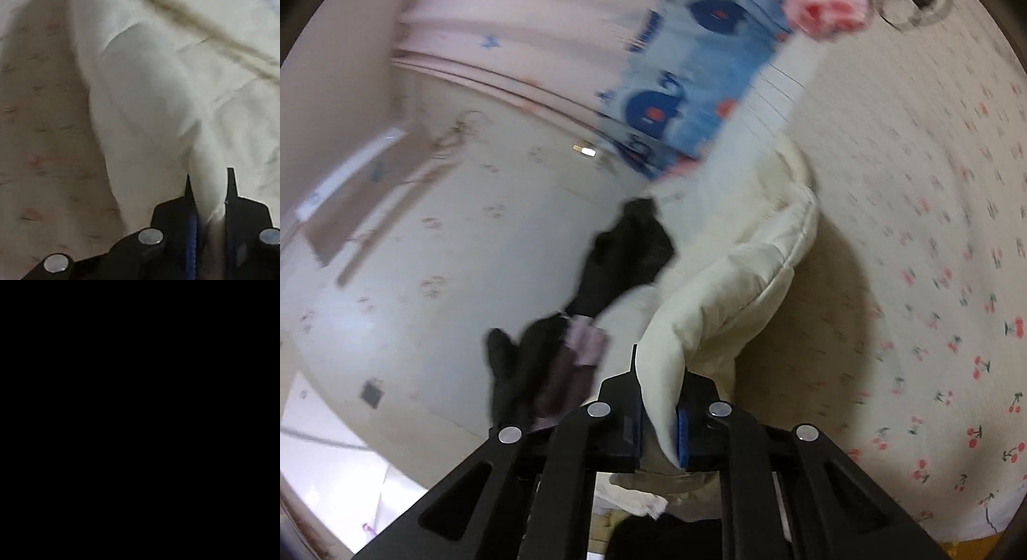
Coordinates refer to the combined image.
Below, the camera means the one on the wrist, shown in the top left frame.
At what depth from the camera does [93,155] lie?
10.74 inches

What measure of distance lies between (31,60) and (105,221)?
0.522 ft

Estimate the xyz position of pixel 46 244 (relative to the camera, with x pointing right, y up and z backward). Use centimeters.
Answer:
(-7.4, -7.9, -21.5)

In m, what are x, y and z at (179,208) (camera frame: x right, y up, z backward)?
(0.012, -0.022, -0.095)

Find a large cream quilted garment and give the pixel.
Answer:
(210, 49)

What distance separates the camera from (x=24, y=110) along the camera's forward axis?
0.815ft

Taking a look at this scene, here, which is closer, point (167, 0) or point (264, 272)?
point (264, 272)

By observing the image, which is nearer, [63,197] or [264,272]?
[264,272]

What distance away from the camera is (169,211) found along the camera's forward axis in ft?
0.31

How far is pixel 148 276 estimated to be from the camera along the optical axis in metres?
0.07

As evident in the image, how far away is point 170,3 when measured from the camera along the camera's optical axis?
375 millimetres

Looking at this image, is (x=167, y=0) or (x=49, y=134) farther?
(x=167, y=0)

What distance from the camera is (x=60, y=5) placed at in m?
0.32

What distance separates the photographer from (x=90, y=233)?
24.1 centimetres

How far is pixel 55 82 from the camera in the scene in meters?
0.28

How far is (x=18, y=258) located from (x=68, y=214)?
0.06 meters

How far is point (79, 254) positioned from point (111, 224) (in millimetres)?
40
